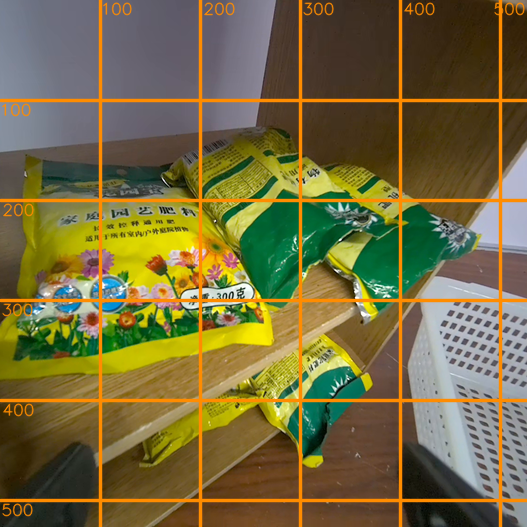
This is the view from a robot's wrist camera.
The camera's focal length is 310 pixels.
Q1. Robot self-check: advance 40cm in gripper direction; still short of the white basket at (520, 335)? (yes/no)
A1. no

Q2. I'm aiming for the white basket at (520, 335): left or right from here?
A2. right

